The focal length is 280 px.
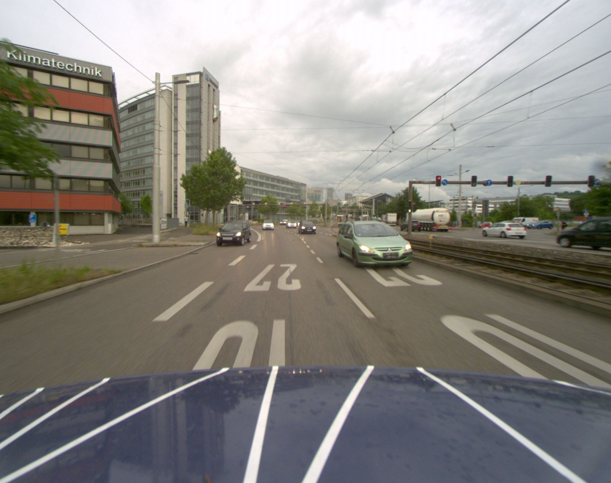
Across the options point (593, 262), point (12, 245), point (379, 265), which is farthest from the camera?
point (12, 245)

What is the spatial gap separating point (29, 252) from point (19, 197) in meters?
24.6

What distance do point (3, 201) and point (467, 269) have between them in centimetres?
4184

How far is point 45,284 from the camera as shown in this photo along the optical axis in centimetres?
638

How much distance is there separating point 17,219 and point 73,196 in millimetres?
7733

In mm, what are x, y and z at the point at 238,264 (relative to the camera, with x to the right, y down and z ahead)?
(-2841, 918, 11366)

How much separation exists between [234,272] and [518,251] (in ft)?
46.7

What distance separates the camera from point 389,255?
975 centimetres

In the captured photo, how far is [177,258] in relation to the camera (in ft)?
42.6

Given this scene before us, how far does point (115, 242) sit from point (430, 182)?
27.6 m

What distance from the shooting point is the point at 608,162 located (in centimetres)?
4057

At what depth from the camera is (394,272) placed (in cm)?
915

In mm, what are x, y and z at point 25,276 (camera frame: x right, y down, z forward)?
(-7445, 926, 6734)

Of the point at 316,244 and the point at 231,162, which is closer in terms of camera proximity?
the point at 316,244

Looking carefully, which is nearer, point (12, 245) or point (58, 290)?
point (58, 290)

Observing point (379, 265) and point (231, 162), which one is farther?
point (231, 162)

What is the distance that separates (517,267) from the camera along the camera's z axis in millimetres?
11541

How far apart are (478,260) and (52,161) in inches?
632

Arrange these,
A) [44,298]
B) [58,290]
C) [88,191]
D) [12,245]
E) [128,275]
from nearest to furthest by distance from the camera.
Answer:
[44,298], [58,290], [128,275], [12,245], [88,191]

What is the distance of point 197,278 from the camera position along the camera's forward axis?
8578mm

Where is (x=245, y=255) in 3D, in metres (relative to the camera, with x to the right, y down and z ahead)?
(-3.17, 0.71, 14.15)

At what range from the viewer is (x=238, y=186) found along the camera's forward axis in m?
34.4

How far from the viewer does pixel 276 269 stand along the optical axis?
10034 mm
